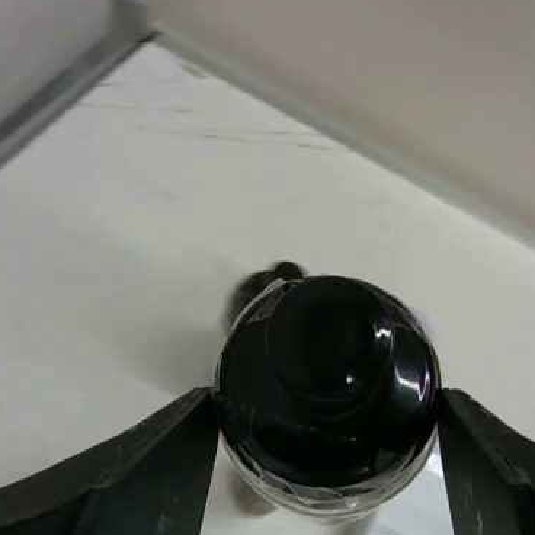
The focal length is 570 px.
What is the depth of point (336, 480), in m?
0.133
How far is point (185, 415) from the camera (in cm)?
12.3
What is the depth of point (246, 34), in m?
0.607
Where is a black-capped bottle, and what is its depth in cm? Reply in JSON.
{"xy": [327, 375], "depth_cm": 11.5}
